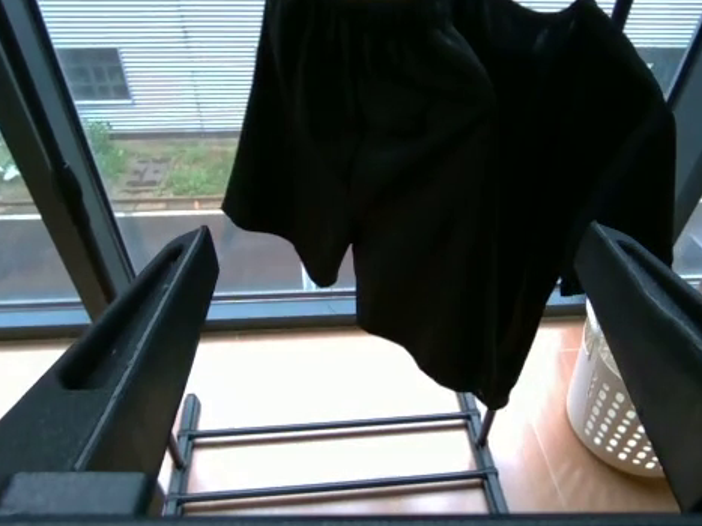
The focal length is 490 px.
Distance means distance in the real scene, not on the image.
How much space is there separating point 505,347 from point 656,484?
32.22 inches

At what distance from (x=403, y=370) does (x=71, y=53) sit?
1160 mm

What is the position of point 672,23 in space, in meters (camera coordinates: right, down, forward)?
(0.715, -0.534, 1.046)

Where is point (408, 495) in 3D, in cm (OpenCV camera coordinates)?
(13.8, 56.0, 116.2)

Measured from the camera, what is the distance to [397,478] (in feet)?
3.878

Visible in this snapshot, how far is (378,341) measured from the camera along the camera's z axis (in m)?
1.555

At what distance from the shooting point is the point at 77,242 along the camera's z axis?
1.181 metres

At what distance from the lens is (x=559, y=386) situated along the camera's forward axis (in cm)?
140.6

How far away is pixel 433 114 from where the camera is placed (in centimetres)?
55.8

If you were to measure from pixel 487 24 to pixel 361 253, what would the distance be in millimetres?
359

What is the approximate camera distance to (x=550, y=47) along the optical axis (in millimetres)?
507

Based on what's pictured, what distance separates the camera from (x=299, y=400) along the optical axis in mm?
1381

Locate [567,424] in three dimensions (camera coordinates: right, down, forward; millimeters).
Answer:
(591, 441, 1303)

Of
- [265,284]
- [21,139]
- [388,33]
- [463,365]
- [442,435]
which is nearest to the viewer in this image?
[388,33]

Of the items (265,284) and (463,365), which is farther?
(265,284)

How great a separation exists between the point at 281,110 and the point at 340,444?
907 mm

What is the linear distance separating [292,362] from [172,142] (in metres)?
0.716

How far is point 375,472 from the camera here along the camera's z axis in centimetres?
120.5

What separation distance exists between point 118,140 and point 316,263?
714mm

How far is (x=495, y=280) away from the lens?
0.615 metres

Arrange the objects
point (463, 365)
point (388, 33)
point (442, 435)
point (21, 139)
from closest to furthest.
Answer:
point (388, 33) < point (463, 365) < point (21, 139) < point (442, 435)

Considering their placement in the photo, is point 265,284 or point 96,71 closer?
point 96,71
